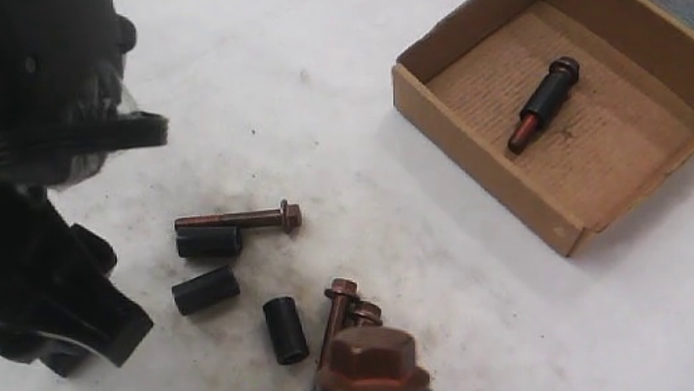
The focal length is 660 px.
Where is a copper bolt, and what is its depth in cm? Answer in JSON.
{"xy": [340, 292], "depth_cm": 36.3}
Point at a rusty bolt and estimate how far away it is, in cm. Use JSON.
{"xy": [369, 364], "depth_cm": 11.1}
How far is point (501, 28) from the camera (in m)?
0.461
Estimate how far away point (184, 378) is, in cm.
35.9
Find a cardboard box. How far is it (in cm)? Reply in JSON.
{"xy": [657, 93], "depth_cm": 43.7}
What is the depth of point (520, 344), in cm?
36.8
